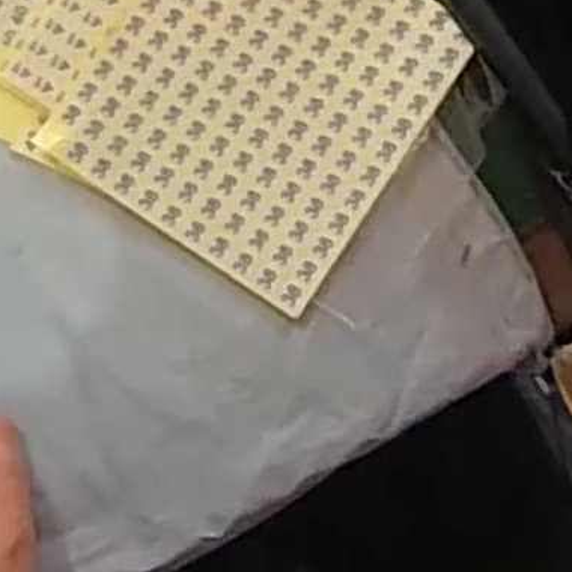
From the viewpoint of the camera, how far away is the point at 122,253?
1.712 ft

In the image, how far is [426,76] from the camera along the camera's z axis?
0.520 meters

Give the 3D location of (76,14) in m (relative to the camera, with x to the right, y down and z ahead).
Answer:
(-0.107, -0.138, 0.527)

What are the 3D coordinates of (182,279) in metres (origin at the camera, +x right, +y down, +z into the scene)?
(-0.051, -0.003, 0.521)

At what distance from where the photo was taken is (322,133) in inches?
20.55

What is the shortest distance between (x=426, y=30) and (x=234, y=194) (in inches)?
4.93

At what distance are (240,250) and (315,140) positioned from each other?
0.216 ft

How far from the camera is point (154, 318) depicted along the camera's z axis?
0.523 m

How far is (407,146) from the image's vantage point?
0.519 m

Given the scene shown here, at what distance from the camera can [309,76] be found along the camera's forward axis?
52.4 cm

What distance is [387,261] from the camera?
51.5cm

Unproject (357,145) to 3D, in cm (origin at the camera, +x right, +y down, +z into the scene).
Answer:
(3.5, -6.9, 52.0)

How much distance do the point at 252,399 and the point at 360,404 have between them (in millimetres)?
52

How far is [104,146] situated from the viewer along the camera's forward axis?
20.43 inches

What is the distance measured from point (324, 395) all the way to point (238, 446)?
0.048 meters

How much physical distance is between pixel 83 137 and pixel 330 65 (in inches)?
5.04

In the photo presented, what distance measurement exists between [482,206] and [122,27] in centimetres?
20.0

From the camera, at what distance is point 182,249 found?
1.707ft
